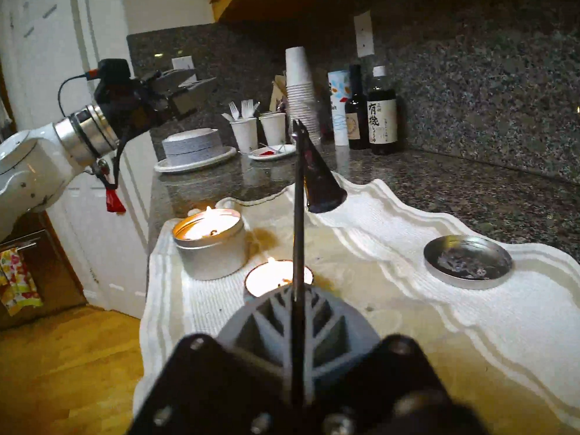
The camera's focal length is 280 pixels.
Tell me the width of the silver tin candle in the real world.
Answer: 7.6 centimeters.
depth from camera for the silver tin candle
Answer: 28.9 centimeters.
